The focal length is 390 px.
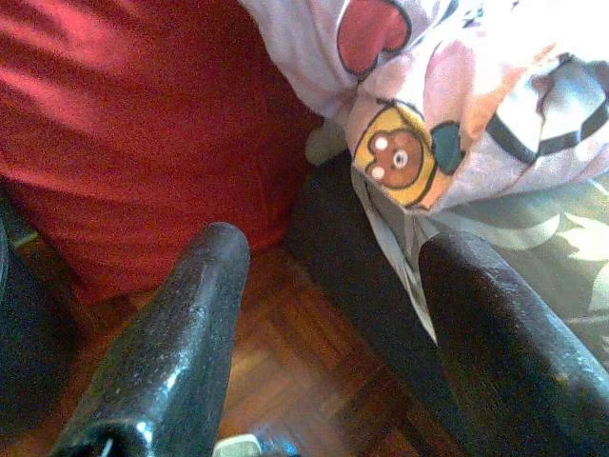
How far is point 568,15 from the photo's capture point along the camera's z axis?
0.300m

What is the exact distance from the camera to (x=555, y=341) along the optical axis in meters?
0.060

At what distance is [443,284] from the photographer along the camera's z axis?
9.0 centimetres

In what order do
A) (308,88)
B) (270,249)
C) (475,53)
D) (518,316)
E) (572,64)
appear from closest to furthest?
(518,316)
(572,64)
(475,53)
(308,88)
(270,249)

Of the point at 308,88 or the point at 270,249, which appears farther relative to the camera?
the point at 270,249

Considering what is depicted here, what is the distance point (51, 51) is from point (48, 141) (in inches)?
3.39

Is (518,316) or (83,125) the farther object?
(83,125)

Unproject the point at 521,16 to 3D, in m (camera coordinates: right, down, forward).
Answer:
(0.172, -0.170, 0.302)

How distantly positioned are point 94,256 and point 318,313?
0.342m

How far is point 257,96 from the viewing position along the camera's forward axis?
0.408 meters

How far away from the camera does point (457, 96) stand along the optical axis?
0.277 metres

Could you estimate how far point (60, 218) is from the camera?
405 mm

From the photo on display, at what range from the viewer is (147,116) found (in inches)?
13.65

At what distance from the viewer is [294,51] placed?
0.315 m

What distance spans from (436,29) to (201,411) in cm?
32.4

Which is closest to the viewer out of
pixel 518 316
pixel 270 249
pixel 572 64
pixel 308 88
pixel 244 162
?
pixel 518 316

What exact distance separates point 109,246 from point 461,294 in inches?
18.83

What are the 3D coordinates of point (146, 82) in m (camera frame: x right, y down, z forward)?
(-0.135, -0.123, 0.320)

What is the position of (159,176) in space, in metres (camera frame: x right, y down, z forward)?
(-0.160, -0.056, 0.414)

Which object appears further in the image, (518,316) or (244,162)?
(244,162)

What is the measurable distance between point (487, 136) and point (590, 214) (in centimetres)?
11.4

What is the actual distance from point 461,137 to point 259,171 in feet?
0.978

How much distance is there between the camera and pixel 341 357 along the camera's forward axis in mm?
605
